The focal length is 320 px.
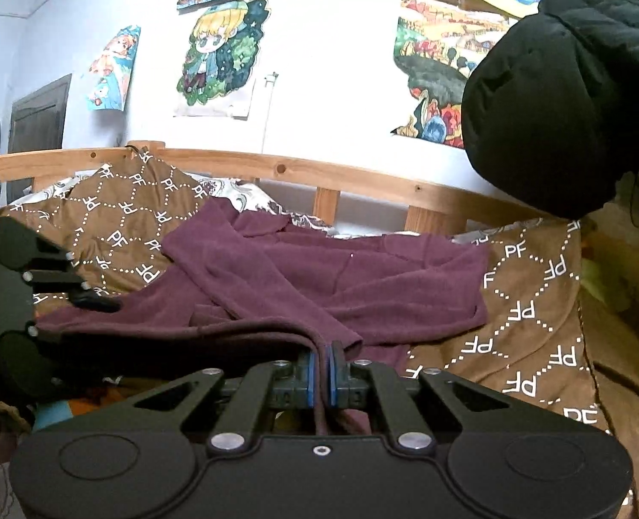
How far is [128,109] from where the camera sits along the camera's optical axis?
32.20 inches

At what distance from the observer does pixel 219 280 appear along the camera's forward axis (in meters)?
0.399

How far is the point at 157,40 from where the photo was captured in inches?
28.85

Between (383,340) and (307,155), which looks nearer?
(383,340)

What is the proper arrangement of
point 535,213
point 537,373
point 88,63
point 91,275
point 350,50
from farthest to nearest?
point 88,63
point 350,50
point 535,213
point 91,275
point 537,373

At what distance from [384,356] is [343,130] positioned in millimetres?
525

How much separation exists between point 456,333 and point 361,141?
19.00 inches

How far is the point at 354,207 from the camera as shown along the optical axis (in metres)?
0.641

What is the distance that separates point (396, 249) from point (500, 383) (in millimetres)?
269

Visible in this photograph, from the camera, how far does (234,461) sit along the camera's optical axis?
0.048m

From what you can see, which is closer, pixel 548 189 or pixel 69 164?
pixel 548 189

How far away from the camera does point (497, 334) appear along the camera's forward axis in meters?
0.289

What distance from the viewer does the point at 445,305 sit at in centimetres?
32.9

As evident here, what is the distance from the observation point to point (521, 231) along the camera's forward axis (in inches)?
14.66

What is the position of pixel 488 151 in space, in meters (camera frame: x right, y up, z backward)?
(0.208, 0.136, -0.341)

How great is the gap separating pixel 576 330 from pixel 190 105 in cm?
93.8

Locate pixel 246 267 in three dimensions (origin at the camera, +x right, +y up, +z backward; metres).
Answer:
(-0.095, -0.011, -0.411)
